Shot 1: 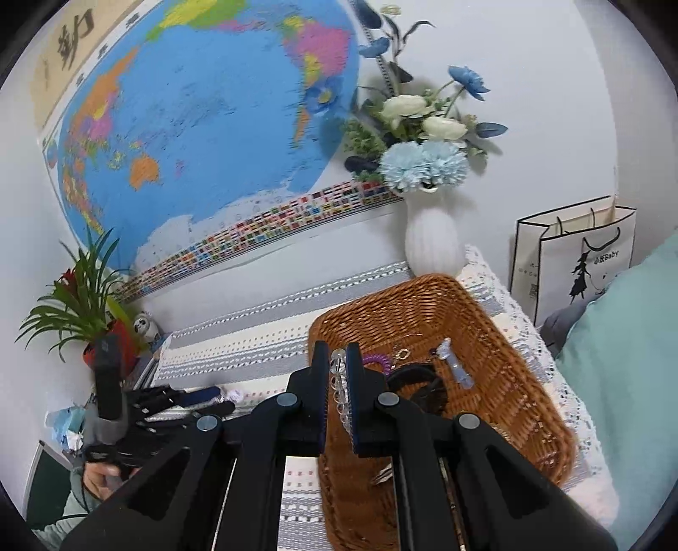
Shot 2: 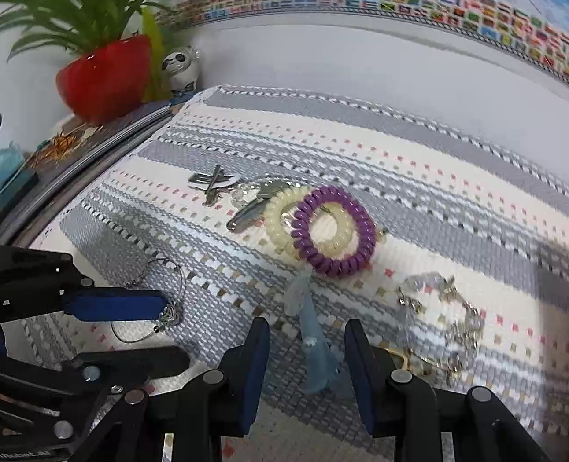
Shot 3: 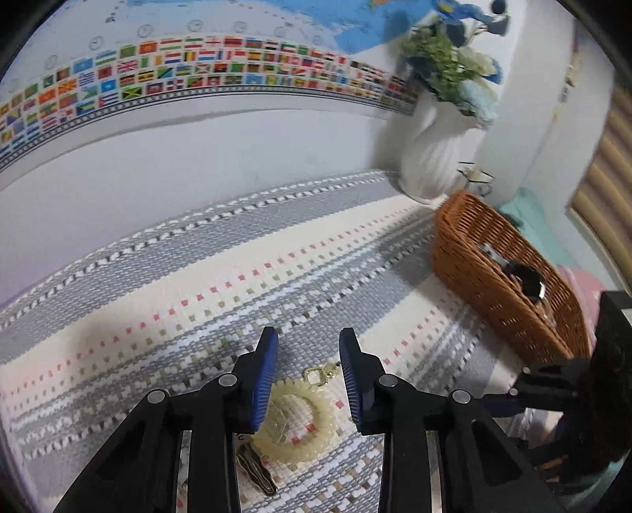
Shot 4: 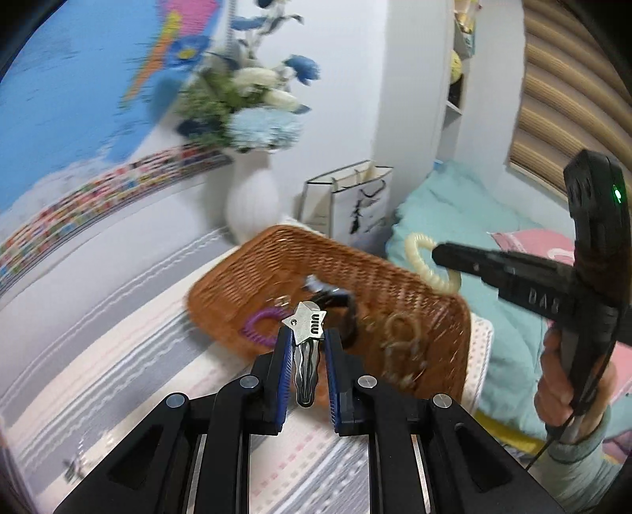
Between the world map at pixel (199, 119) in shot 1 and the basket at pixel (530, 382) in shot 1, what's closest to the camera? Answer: The basket
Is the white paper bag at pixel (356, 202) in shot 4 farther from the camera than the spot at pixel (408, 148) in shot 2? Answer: Yes
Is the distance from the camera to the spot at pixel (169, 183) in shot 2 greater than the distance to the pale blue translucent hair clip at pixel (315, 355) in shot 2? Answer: Yes
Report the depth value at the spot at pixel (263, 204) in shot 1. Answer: 43.1 cm
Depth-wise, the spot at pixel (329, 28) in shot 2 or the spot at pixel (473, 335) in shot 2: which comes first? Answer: The spot at pixel (473, 335) in shot 2
